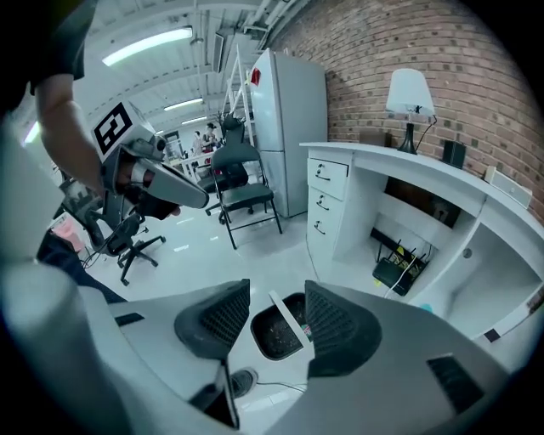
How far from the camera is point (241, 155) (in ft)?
3.450

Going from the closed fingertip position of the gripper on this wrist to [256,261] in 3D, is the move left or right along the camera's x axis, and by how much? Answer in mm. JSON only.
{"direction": "left", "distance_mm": 132}

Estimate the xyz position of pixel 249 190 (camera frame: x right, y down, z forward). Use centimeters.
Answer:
(-20.8, -21.9, 102.0)

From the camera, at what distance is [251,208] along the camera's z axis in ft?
4.862

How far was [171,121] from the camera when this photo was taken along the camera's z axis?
139.74 inches

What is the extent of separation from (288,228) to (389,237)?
0.868 meters

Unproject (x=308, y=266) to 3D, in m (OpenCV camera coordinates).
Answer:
(0.228, 0.336, 0.834)

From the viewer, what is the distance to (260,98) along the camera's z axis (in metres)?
0.864

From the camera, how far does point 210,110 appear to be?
3.836m

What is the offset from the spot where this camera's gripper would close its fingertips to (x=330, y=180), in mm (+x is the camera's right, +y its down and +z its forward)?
(300, -250, 528)

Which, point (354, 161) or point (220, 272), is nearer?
point (354, 161)

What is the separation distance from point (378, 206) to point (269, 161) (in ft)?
3.285

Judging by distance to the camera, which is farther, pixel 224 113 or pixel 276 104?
pixel 224 113

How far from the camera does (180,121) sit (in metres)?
3.689

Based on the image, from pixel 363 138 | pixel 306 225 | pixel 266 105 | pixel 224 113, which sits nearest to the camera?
pixel 363 138

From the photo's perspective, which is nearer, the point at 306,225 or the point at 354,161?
the point at 354,161

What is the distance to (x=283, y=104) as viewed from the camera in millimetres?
768

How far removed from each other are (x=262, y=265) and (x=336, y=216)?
595 millimetres

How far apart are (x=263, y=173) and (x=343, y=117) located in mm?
881

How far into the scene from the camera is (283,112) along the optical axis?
0.798 meters

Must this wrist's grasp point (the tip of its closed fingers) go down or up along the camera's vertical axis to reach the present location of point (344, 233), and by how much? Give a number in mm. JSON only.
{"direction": "down", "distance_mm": 44}

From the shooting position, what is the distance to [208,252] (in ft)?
3.366

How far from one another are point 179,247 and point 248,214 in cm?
82.5

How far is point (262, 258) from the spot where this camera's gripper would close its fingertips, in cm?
87.2

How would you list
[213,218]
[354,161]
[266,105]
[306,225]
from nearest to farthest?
[354,161] < [266,105] < [306,225] < [213,218]

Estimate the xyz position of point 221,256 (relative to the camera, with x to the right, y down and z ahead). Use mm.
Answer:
(-441, 319, 987)

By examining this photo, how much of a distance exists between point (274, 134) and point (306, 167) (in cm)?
40.5
